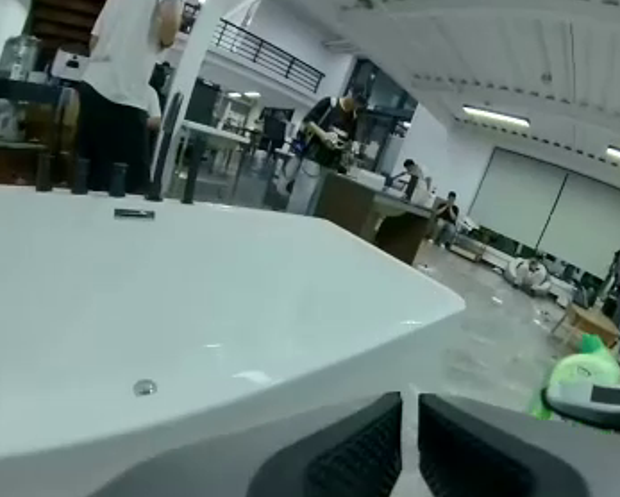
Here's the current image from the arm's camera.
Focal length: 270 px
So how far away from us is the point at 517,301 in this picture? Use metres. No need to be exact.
2.93 metres

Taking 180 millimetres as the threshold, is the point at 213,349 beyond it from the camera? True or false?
True

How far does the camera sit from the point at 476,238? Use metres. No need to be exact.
4.60 metres

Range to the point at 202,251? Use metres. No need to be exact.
0.62 metres

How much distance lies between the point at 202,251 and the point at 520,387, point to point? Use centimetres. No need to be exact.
178 centimetres

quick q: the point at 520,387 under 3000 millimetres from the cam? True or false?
True

